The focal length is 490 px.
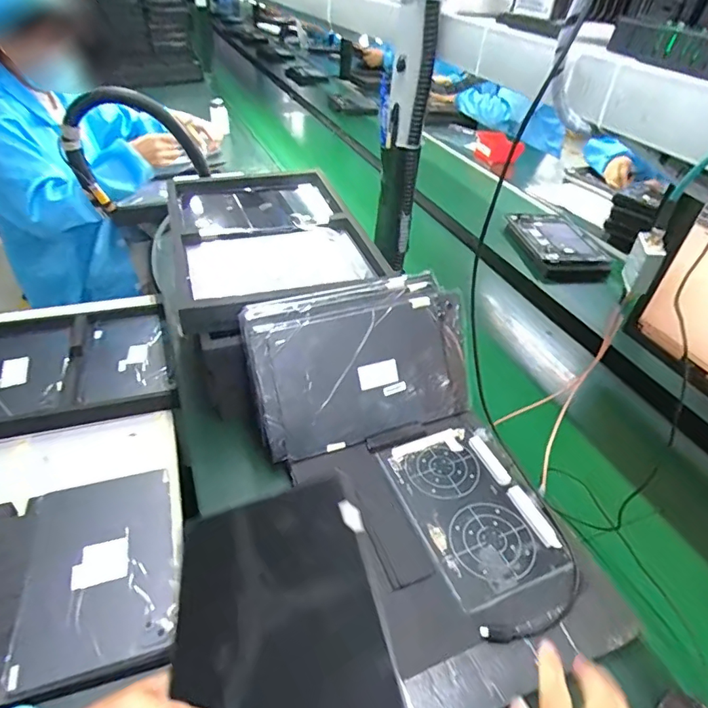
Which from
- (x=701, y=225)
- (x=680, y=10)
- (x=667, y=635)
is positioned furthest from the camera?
(x=701, y=225)

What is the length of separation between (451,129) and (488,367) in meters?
1.461

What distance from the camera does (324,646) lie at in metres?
0.354

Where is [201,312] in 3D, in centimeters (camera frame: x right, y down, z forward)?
(-18.7, -5.1, 59.7)

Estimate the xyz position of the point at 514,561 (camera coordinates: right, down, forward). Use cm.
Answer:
(16.7, 21.7, 50.9)

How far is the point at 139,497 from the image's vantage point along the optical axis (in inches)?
26.57

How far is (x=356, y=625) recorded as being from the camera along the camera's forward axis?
36.0 centimetres

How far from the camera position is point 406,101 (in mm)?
652

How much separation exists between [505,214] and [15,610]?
3.871 feet

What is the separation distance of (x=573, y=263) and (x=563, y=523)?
68.3 centimetres

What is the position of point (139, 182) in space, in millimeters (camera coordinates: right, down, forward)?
(-475, -379, 1078)

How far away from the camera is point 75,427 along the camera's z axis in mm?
786

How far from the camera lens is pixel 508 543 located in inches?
20.63

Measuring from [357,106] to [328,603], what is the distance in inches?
79.71

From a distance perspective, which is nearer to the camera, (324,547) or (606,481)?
(324,547)

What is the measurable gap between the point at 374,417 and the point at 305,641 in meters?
0.302

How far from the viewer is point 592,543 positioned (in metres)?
0.575

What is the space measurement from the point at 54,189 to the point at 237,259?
1.719ft

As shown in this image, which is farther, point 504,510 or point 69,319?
point 69,319

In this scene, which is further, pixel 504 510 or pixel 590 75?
pixel 504 510

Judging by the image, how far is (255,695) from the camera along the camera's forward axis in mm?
340

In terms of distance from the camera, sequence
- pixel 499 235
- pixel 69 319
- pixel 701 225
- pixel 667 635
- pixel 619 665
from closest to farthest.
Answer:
pixel 619 665, pixel 667 635, pixel 701 225, pixel 69 319, pixel 499 235

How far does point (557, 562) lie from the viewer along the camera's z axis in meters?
0.507
